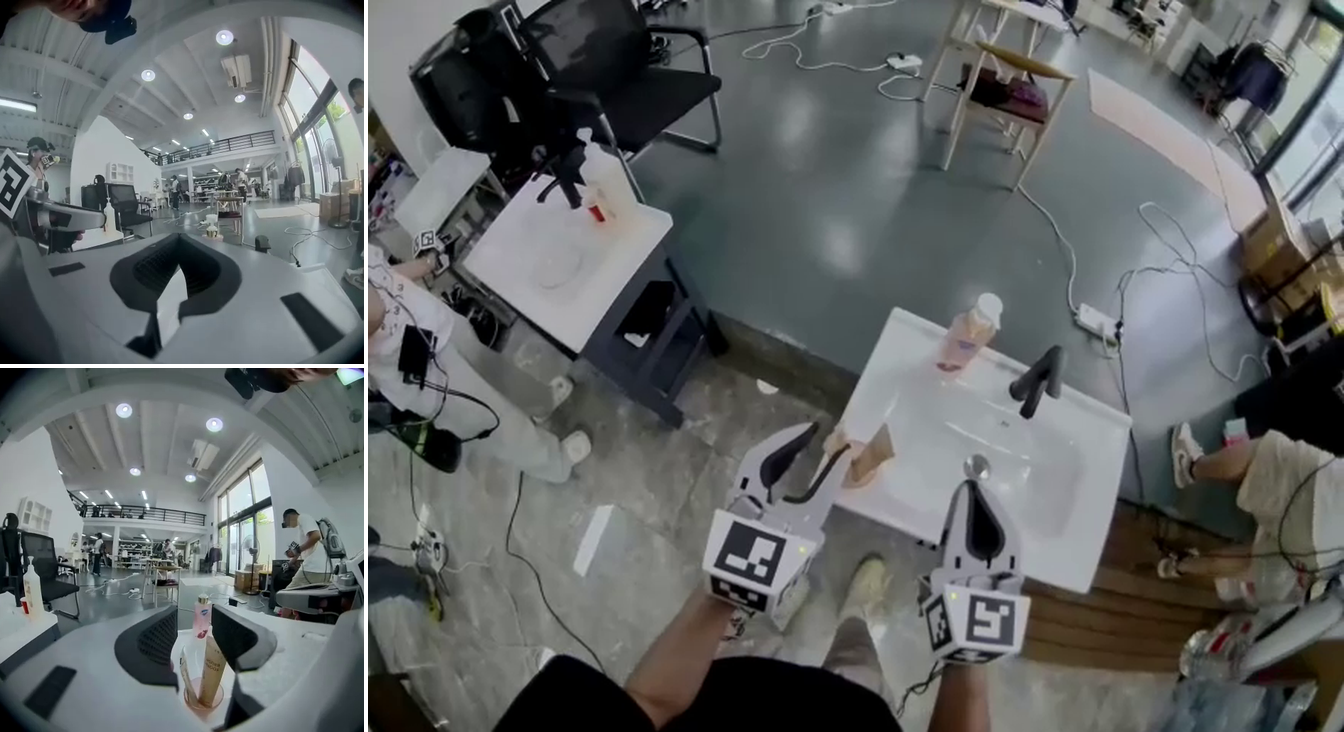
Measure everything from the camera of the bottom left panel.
closest to lens, the spot at column 119, row 505 or the spot at column 133, row 582 - the spot at column 133, row 582
the spot at column 194, row 459 vs the spot at column 111, row 567 nearer - the spot at column 194, row 459
the spot at column 150, row 515 camera range - 5.85 meters
d(the spot at column 194, row 459, the spot at column 111, row 567) - 6.34 meters
